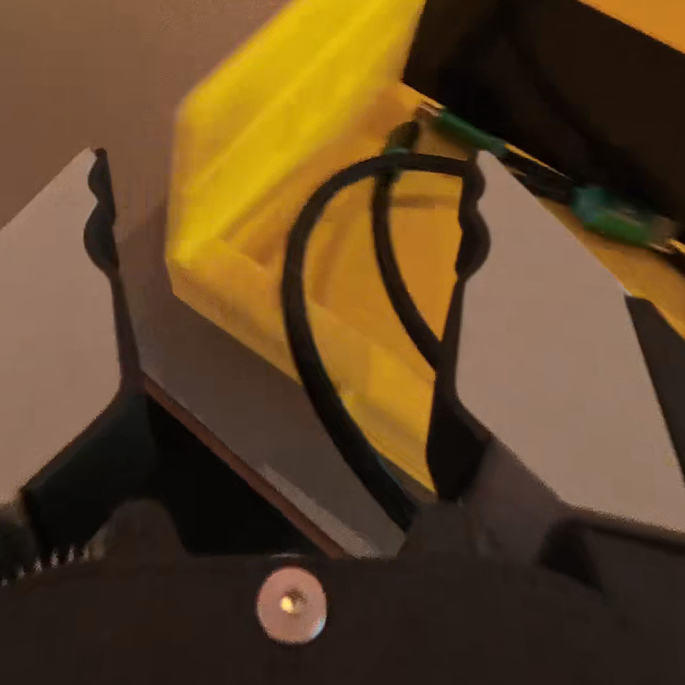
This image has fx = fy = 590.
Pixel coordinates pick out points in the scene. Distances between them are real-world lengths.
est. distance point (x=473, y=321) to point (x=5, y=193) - 0.205m
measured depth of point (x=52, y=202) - 0.101m
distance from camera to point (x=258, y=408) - 0.211m
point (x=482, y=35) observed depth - 0.215m
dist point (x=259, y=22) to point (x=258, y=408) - 0.193m
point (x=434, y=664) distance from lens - 0.055m
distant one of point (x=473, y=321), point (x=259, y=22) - point (x=259, y=22)
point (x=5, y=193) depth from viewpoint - 0.215m
